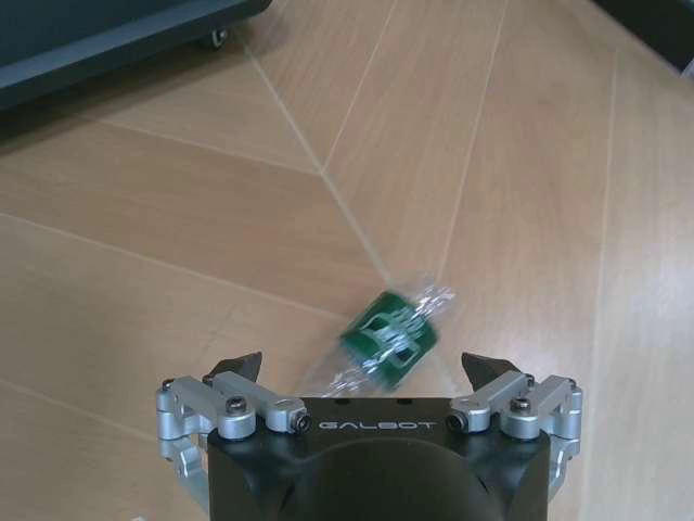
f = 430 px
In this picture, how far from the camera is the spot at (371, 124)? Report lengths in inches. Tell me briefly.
Roughly 18.7 inches from the viewpoint.
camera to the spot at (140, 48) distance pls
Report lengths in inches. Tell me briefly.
I'd estimate 16.9 inches.
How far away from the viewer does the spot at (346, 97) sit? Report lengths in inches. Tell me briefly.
Looks like 19.3 inches.
